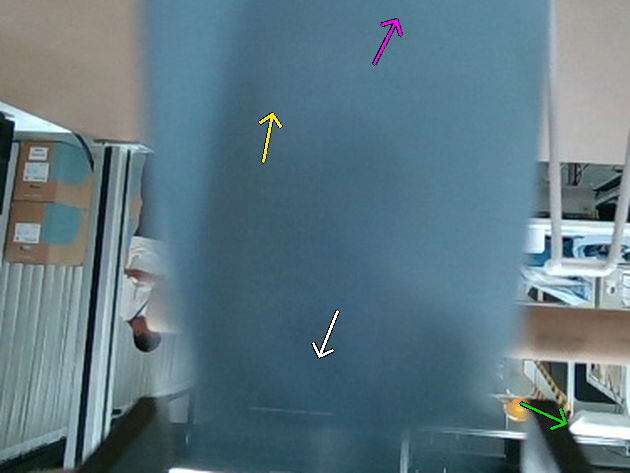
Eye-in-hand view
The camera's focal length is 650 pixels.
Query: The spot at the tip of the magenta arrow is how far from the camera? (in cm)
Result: 12.1 centimeters
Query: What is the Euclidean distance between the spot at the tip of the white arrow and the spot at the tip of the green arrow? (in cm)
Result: 5.5 centimeters
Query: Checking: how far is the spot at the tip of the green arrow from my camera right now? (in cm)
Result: 13.6 centimeters
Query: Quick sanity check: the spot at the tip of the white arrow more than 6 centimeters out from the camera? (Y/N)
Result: Y
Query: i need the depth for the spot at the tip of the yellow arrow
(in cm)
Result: 12.5 centimeters
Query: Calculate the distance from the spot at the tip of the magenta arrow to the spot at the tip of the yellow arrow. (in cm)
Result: 3.0 centimeters
